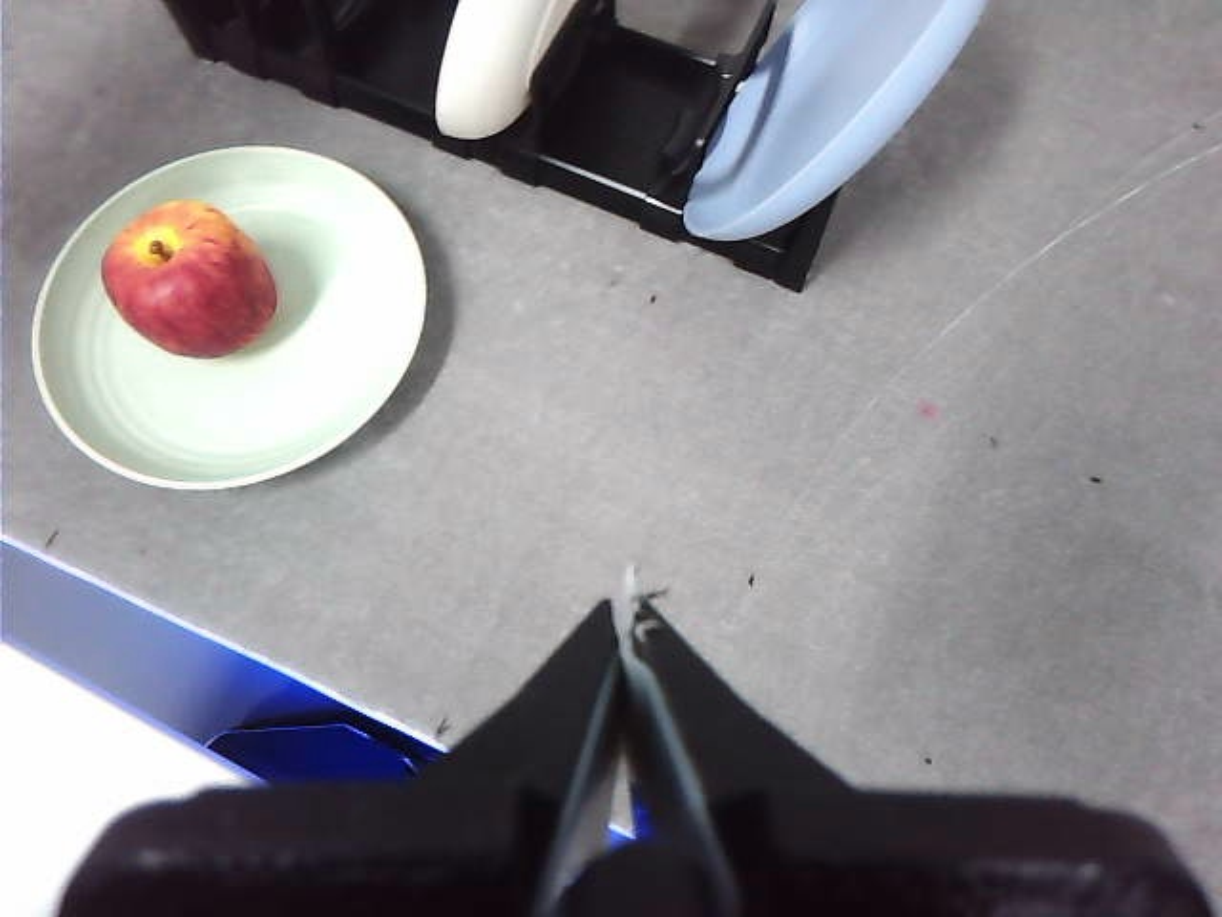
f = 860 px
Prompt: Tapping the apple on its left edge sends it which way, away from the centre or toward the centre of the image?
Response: Toward the centre

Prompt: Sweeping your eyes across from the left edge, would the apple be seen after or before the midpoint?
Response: Before

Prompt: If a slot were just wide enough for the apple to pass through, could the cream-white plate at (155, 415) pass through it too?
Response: No

